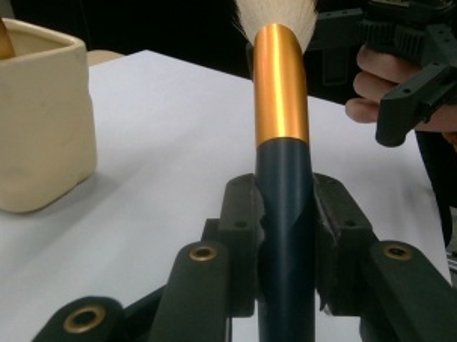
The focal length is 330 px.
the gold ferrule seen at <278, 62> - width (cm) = 1.5
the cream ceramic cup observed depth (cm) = 19.6
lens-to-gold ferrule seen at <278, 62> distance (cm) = 9.5
